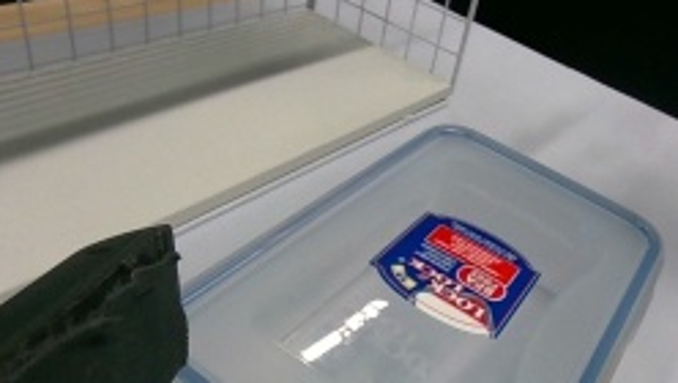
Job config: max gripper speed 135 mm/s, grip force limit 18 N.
- Depth reading at the red-and-blue label at (460, 274)?
- I'd say 21.2 centimetres.
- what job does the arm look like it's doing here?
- It may be reaching for or handling the clear plastic piece, but one frame doesn't confirm the task.
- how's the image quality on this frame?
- It's a bit soft and low-res, with the small label text hard to read.
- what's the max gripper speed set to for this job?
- The max gripper speed is 135 mm/s.
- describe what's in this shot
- A clear plastic container or lid with a blue rim and a branded label sits on a pale surface beside a wire-sided rack with an off-white base, with a dark gripper-like piece at the lower left.
